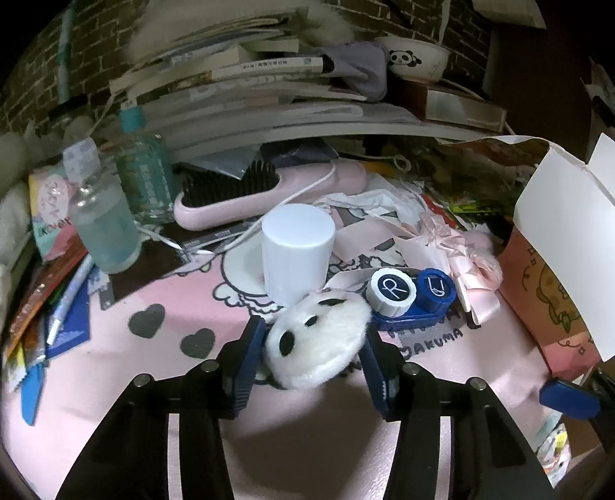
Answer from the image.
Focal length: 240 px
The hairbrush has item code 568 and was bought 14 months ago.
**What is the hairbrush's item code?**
The hairbrush's item code is 568.

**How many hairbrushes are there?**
Just one

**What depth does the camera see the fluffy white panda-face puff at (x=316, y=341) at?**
9.6 centimeters.

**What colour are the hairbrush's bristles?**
Black

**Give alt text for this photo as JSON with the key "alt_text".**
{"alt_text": "A gripper around a fluffy object on a cluttered table with bottles, a brush and a stack of items"}

